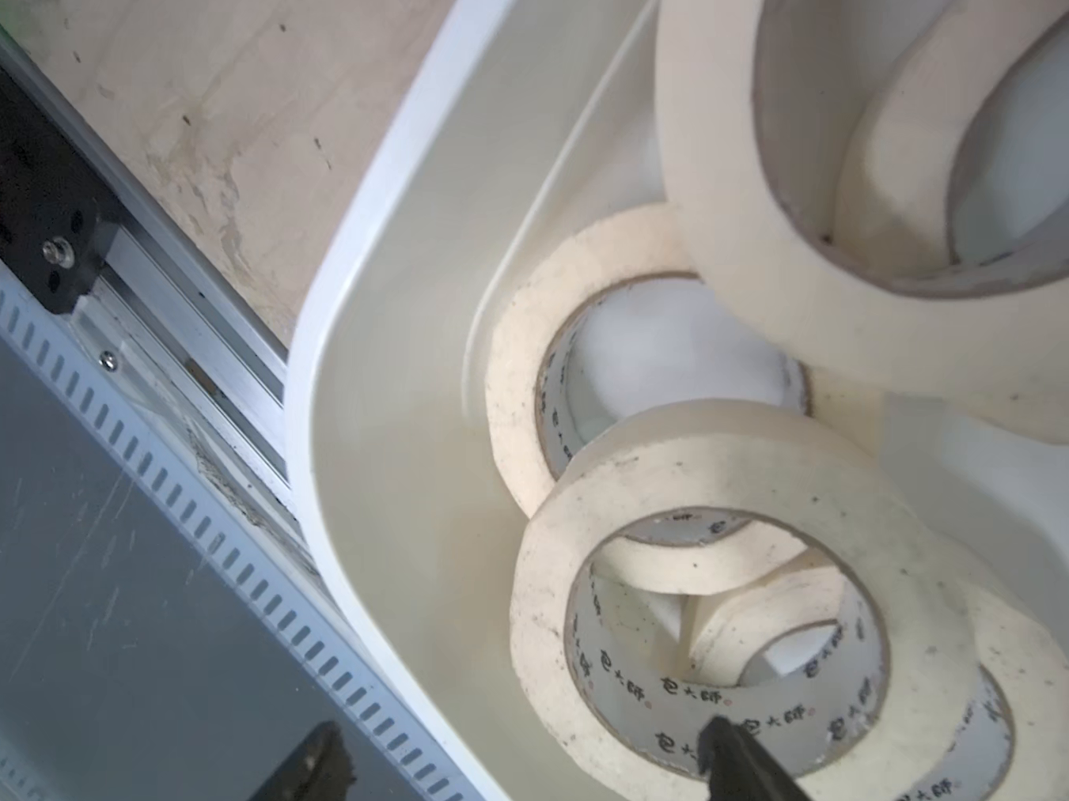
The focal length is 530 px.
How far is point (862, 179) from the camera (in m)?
0.131
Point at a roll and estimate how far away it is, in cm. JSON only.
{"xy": [856, 723], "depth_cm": 13.7}
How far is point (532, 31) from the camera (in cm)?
10.8
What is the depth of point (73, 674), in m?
0.379
